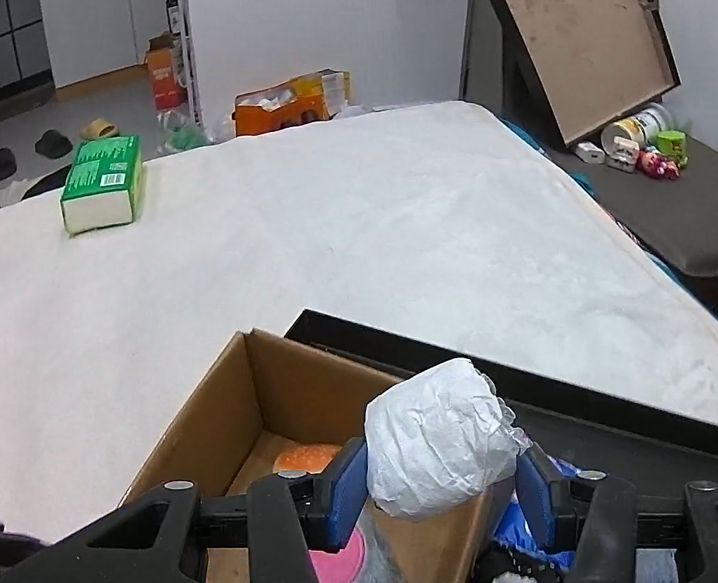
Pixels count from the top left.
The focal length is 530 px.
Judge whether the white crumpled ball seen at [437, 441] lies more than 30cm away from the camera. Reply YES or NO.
NO
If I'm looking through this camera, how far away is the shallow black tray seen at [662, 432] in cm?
Approx. 29.9cm
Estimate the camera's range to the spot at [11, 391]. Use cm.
Approx. 37.5cm
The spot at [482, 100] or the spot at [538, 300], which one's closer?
The spot at [538, 300]
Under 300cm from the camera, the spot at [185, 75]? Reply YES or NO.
YES
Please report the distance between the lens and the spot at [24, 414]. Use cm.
Approx. 35.5cm
